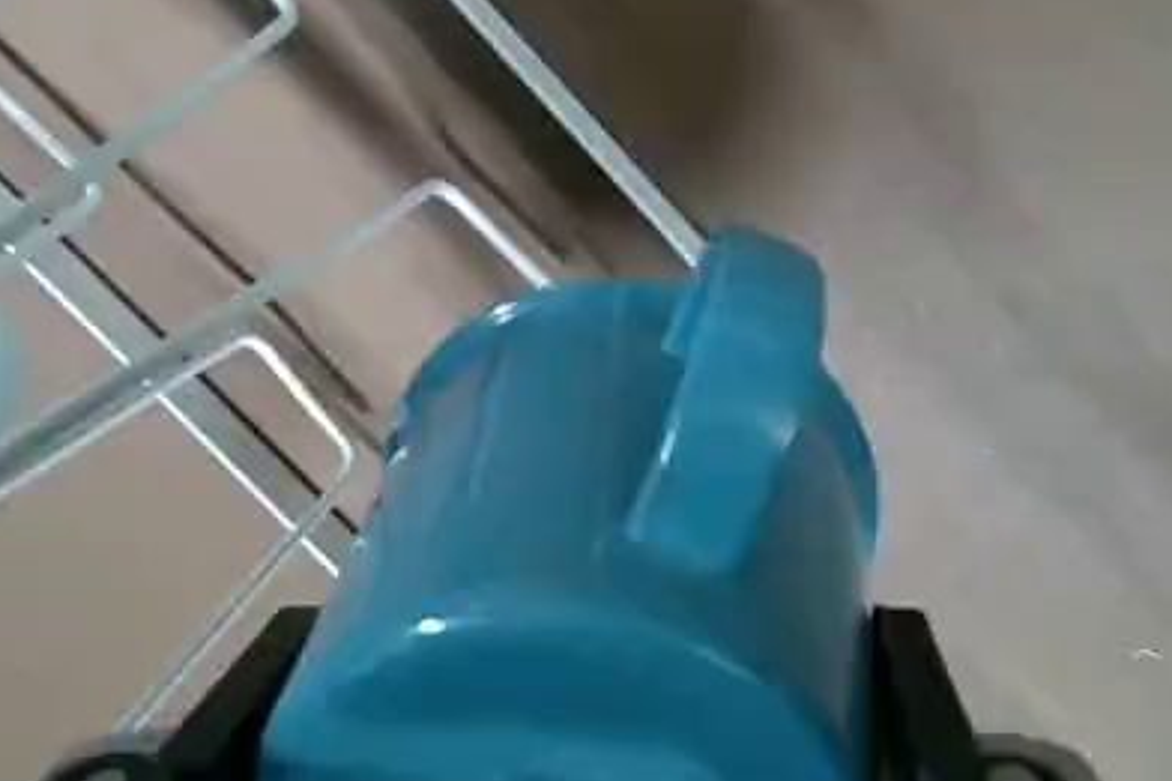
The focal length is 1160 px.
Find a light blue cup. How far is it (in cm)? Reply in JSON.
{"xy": [563, 740], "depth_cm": 11.1}
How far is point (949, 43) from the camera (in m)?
0.24
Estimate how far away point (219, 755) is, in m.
0.11
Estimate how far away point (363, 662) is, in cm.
11.0
